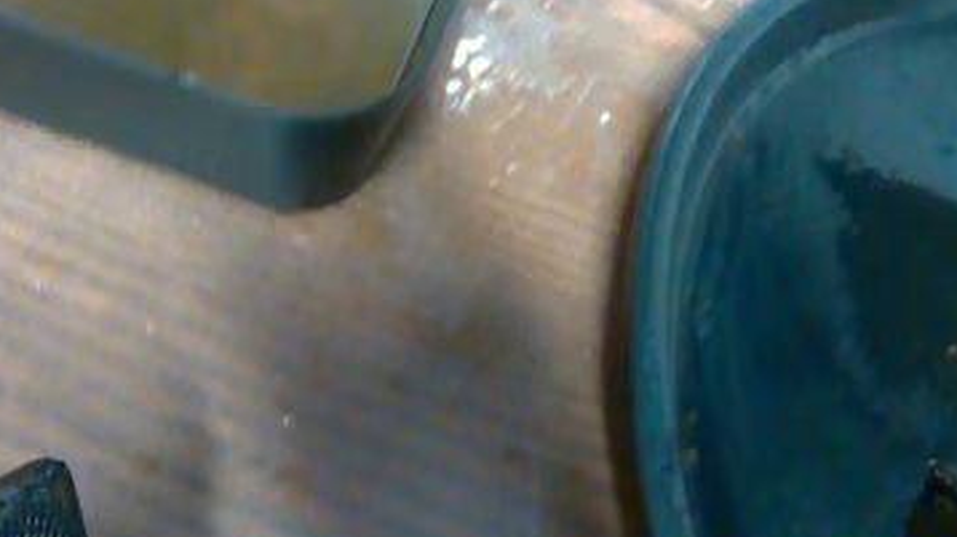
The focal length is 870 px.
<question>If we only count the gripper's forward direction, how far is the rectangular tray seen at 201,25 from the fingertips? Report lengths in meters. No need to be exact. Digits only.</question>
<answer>0.13</answer>
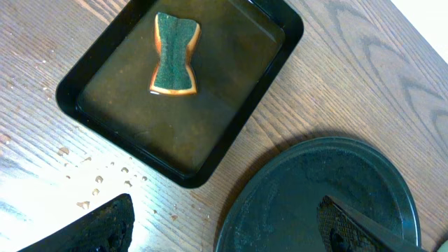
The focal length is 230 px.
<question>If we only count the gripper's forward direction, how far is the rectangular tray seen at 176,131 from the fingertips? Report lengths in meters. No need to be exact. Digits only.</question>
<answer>0.19</answer>
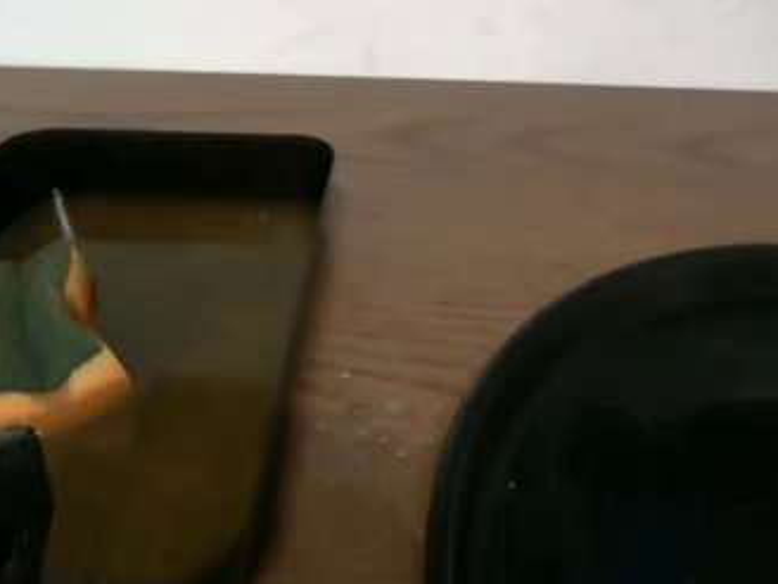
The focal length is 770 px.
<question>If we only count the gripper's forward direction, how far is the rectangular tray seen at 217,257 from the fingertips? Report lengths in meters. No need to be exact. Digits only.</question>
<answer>0.27</answer>
